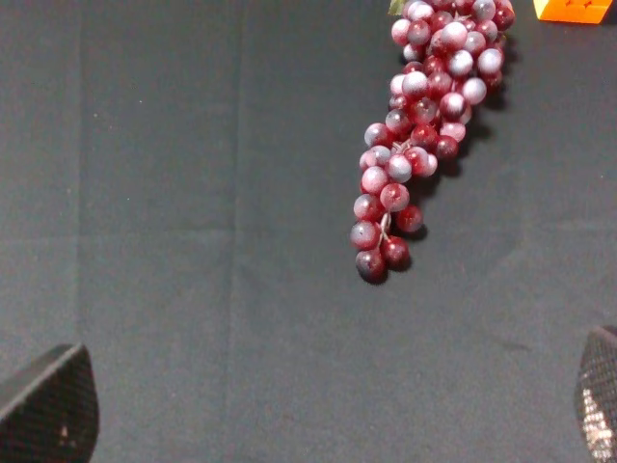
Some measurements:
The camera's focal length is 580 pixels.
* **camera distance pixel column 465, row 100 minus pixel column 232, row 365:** 0.062 metres
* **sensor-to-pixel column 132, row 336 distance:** 0.365 metres
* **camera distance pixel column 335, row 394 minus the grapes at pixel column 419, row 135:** -0.055 metres
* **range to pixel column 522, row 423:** 0.347 metres
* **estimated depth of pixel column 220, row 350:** 0.363 metres
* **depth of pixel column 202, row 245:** 0.400 metres
